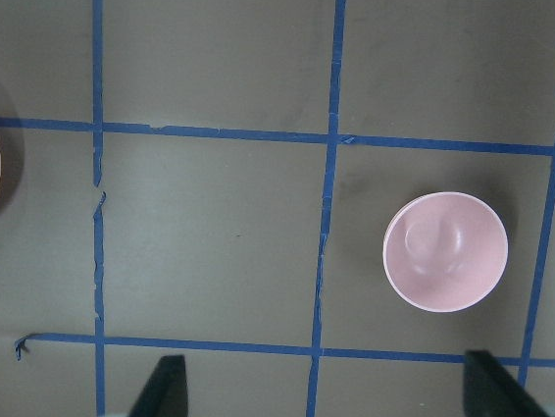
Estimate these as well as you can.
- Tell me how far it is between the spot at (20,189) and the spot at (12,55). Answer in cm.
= 13.7
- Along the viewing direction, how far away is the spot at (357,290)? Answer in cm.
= 49.9
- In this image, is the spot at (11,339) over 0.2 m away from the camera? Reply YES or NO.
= YES
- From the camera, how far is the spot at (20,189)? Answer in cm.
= 48.5
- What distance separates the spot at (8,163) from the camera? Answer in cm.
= 48.0
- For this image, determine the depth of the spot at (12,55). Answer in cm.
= 46.1
